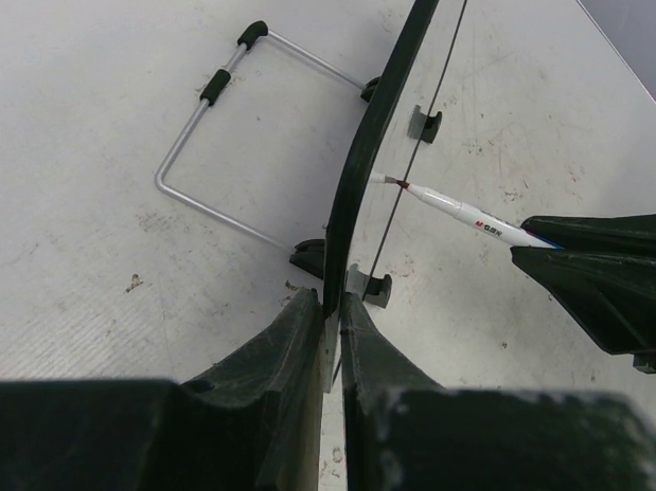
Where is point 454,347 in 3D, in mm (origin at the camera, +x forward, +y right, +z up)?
(348, 97, -79)

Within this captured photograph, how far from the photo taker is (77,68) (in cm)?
28.6

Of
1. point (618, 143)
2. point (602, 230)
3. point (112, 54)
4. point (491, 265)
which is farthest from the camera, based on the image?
point (618, 143)

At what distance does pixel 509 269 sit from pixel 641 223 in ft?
0.591

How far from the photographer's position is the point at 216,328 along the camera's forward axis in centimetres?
27.6

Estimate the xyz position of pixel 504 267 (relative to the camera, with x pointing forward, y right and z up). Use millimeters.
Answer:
(396, 156, -19)

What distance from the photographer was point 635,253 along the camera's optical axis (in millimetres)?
224

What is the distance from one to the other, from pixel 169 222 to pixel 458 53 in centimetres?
33.6

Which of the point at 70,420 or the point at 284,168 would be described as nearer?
the point at 70,420

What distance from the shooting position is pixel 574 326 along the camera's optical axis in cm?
41.4

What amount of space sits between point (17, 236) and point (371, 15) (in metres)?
0.334

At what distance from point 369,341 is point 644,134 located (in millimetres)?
647

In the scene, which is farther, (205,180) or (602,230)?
(205,180)

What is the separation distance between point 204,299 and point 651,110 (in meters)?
0.648

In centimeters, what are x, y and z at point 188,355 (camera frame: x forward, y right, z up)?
(26.5, -8.0, -6.3)

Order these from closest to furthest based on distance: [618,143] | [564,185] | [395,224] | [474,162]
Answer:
[395,224] → [474,162] → [564,185] → [618,143]

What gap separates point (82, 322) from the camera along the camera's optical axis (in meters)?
0.247

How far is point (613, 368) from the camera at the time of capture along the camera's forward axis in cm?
42.0

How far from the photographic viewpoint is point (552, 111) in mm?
497

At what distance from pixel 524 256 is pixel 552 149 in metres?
0.297

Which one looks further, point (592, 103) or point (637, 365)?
point (592, 103)

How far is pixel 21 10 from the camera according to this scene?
0.928 ft

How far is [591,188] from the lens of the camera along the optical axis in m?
0.488
